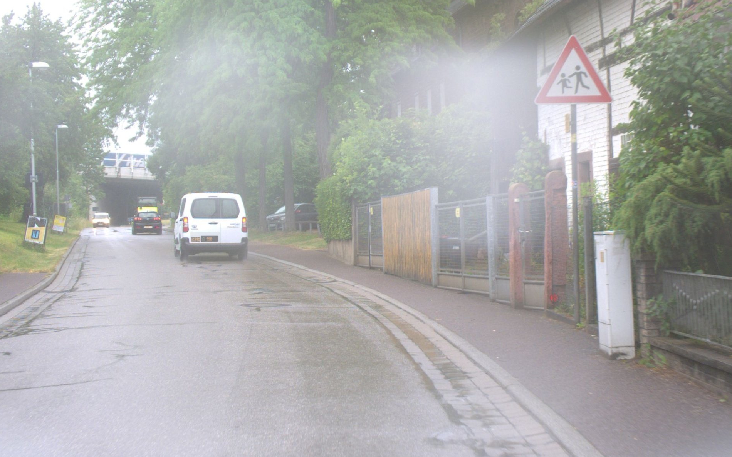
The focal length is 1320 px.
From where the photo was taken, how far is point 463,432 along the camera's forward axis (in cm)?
856

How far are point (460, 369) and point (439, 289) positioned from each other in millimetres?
10464

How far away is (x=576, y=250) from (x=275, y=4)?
961 inches

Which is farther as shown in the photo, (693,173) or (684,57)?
(684,57)

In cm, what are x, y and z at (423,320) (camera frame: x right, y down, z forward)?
(72, 115, 1653)

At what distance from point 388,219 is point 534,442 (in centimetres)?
1975

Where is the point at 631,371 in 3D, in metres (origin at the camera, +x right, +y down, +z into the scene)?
(2.16, 1.16, 10.74)

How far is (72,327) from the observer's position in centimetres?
1600

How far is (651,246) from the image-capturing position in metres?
10.7

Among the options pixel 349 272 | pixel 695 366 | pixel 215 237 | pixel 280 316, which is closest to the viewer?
pixel 695 366

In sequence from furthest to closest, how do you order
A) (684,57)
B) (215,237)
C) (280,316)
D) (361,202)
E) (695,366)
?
1. (215,237)
2. (361,202)
3. (280,316)
4. (684,57)
5. (695,366)

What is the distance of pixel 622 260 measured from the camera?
1126cm

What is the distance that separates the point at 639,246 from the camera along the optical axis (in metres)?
11.1

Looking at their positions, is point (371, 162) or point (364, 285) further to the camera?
point (371, 162)

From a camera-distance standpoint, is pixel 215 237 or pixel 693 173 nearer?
pixel 693 173

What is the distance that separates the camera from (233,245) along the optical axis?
34013 millimetres

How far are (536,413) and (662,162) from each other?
353cm

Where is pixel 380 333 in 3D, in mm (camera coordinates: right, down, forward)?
(168, 1176, 14888)

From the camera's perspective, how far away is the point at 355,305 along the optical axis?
18.9 meters

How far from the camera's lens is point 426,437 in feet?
27.3

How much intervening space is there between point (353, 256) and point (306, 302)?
1297 centimetres

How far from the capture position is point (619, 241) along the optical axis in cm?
1129

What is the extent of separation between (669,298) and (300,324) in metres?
5.94
